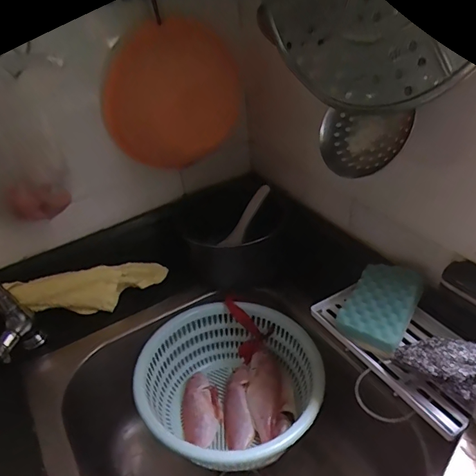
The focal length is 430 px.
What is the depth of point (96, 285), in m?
0.641
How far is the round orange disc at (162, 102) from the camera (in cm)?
71.2
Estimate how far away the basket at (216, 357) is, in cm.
62.3
